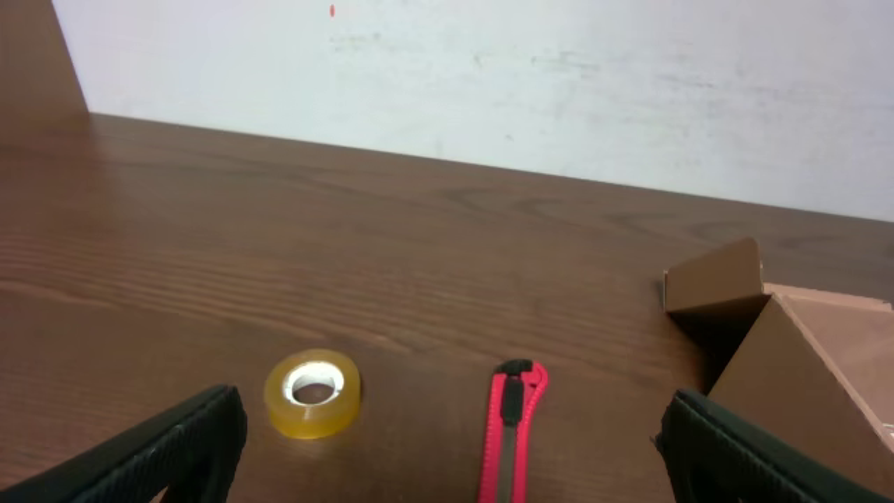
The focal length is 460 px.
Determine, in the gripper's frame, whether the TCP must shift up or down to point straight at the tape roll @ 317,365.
Down
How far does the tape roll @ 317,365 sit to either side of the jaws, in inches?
Left by 3.3 inches
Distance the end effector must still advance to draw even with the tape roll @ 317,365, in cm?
15.6 centimeters
